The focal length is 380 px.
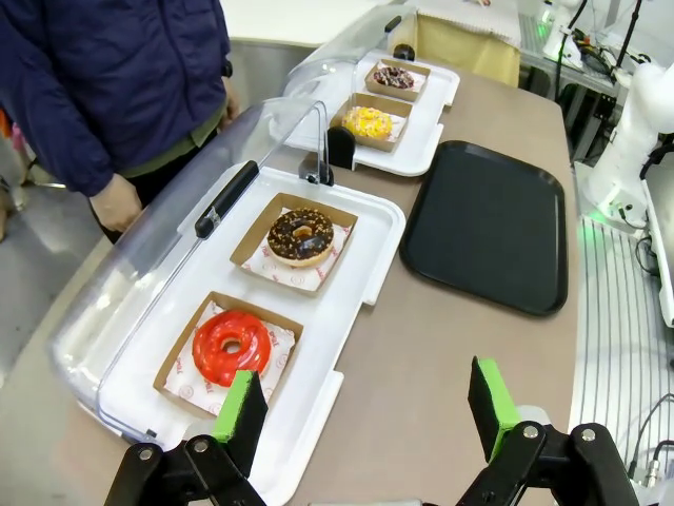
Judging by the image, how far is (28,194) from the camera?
5.920 ft

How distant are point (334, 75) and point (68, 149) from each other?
43.9 centimetres

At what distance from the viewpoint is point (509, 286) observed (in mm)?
517

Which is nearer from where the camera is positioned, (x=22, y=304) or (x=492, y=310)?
(x=492, y=310)

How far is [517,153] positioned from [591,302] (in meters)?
0.340

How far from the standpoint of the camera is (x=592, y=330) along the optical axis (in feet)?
1.973

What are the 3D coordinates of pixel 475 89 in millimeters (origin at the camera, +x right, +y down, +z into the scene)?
(358, -437, 875)

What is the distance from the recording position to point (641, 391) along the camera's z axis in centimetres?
52.0

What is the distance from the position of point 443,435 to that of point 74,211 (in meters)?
2.063

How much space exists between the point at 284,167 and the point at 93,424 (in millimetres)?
506

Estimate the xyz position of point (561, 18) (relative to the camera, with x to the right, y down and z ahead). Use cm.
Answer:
(102.3, -109.1, 127.2)

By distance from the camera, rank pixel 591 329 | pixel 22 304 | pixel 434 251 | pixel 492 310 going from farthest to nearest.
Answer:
pixel 22 304
pixel 591 329
pixel 434 251
pixel 492 310

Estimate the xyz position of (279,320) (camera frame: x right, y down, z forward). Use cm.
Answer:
(-6.7, 7.3, 44.2)

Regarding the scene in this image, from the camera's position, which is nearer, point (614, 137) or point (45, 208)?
point (614, 137)

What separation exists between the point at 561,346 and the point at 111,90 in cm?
79.1

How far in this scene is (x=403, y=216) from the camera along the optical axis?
0.558m

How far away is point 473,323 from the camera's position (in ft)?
1.581

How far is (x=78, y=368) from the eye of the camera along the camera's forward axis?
0.253 meters

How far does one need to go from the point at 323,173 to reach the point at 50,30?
495 mm

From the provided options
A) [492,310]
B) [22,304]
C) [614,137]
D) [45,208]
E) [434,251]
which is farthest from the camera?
[45,208]

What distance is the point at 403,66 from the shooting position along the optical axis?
865mm

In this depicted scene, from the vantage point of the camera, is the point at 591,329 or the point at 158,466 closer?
the point at 158,466

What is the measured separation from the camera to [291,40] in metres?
1.033
